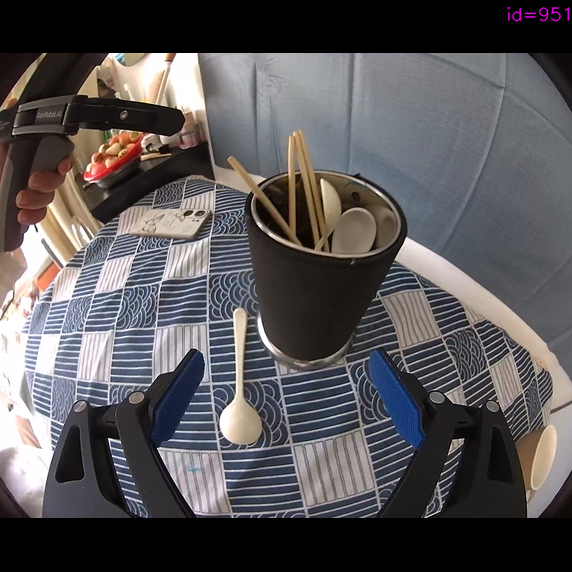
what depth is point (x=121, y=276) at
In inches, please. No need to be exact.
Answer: 12 inches
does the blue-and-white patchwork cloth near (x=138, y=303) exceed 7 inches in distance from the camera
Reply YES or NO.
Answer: YES
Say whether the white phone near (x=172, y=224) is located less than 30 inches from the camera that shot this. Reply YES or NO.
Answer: YES
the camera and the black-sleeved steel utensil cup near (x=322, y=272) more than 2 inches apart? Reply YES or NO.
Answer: YES
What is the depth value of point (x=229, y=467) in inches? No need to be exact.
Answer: 6 inches
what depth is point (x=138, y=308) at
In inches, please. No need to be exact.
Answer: 11 inches
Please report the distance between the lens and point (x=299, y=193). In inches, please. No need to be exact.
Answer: 7 inches
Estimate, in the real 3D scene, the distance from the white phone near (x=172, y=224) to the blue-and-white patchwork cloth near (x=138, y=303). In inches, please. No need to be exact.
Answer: 6 inches
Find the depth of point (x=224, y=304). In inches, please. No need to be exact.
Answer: 11 inches
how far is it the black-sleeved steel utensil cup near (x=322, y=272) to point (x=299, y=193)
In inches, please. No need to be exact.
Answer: 3 inches
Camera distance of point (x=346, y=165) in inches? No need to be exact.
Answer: 13 inches
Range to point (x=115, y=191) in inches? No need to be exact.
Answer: 15 inches
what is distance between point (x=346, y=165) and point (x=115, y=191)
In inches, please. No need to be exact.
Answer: 19 inches
